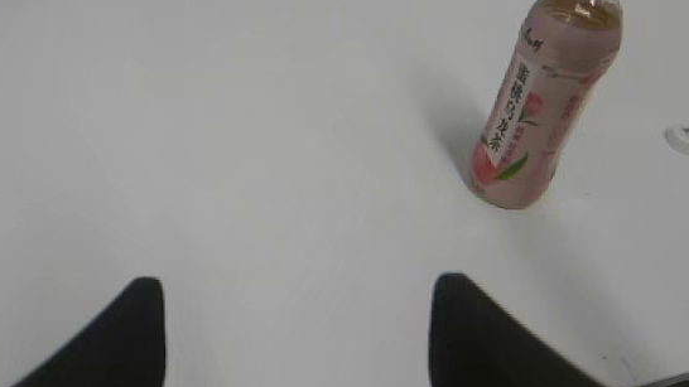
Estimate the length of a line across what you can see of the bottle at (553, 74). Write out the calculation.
Actual span ≈ 5.8 cm
Opposite edges: (512, 53), (589, 93)
Span in pixels = √((589 − 512)² + (93 − 53)²) = 87 px
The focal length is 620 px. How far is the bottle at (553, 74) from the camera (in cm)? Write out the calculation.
Depth = focal length × actual span / span in pixels = 620 × 5.8 / 87 = 41.3 cm
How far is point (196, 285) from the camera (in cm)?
42.4
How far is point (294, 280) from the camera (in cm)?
43.3
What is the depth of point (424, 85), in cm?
60.9
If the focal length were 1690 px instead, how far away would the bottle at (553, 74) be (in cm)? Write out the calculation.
Depth = focal length × actual span / span in pixels = 1690 × 5.8 / 87 = 112.7 cm
